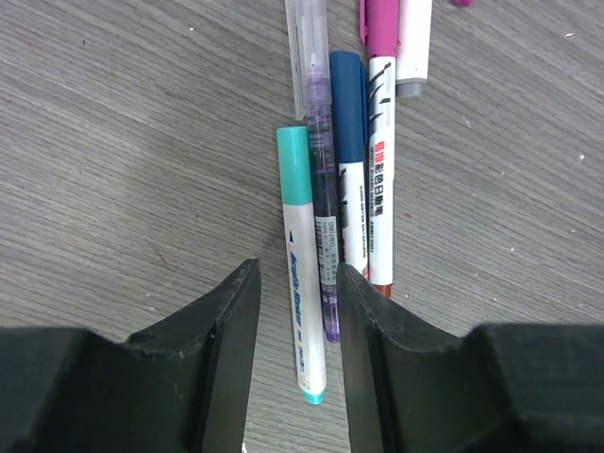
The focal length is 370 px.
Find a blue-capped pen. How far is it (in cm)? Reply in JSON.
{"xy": [349, 75], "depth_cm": 13.8}
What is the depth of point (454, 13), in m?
0.15
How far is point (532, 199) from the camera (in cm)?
17.2
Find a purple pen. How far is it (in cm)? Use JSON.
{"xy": [307, 16], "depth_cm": 13.3}
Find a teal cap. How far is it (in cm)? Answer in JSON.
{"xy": [293, 139], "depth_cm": 14.1}
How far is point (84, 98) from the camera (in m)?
0.14
